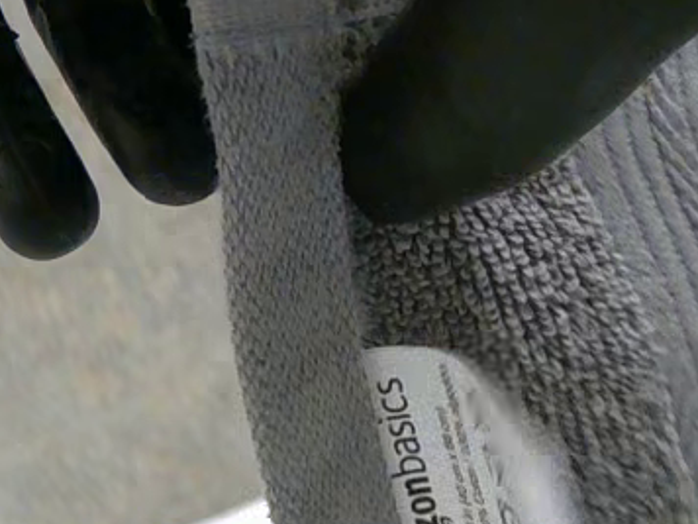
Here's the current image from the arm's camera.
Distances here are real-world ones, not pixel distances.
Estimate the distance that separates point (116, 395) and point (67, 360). 5.1 centimeters
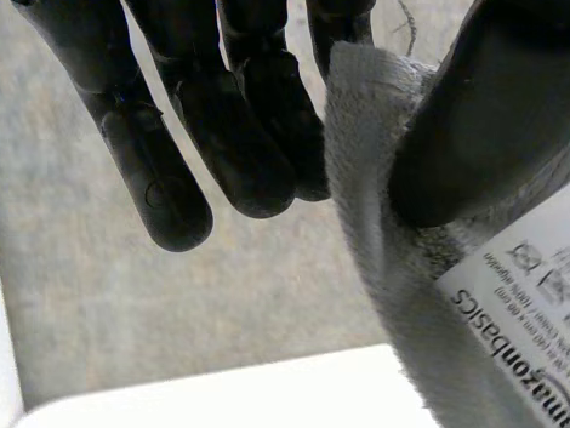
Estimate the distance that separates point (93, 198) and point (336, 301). 37.2 centimeters
